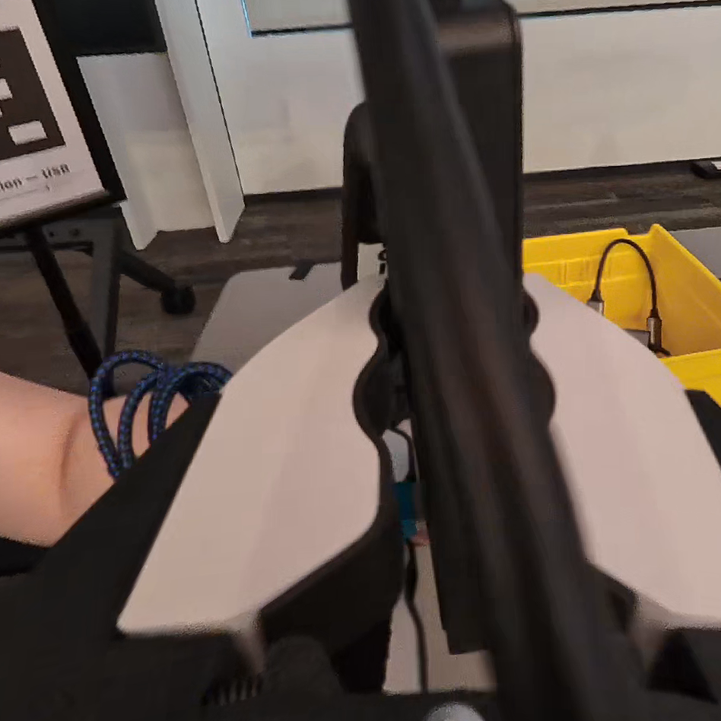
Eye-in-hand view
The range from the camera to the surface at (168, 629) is 69 mm.
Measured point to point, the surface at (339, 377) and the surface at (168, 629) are 43 mm apart.
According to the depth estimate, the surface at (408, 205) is 56 mm from the camera.
